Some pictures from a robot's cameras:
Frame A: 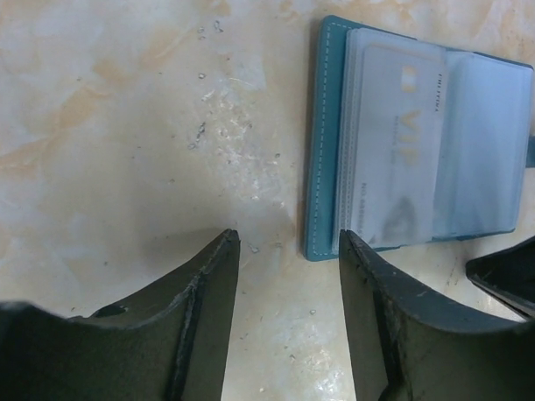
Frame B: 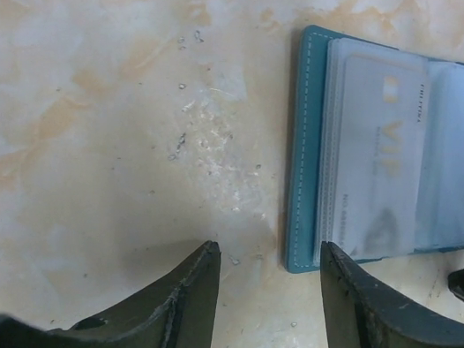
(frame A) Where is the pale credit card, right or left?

right

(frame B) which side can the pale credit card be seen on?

right

